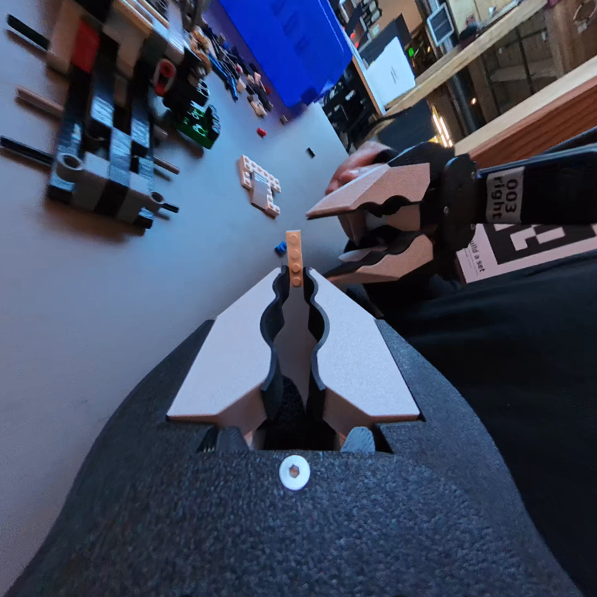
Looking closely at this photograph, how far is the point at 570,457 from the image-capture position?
0.163m

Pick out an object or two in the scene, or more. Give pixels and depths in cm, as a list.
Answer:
- tan studded plate (294, 256): 13.8 cm

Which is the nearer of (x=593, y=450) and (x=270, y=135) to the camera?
(x=593, y=450)

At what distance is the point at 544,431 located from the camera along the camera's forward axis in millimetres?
179

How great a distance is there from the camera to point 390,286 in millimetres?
333

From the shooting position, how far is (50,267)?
101mm

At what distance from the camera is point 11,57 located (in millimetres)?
117

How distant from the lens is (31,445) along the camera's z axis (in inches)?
3.22

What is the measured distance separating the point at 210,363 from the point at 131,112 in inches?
5.67

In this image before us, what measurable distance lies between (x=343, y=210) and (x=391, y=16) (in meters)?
6.933

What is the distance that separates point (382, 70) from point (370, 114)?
0.971m

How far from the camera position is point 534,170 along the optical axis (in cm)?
16.7

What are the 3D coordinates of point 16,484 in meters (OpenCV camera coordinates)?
(-0.087, 0.057, 0.077)

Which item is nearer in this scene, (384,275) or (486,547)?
(486,547)

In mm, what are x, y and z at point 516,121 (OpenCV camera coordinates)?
(539, -437, 618)

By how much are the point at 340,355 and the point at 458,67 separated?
5837mm

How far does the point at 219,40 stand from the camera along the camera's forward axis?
283 millimetres

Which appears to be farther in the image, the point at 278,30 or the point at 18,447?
the point at 278,30
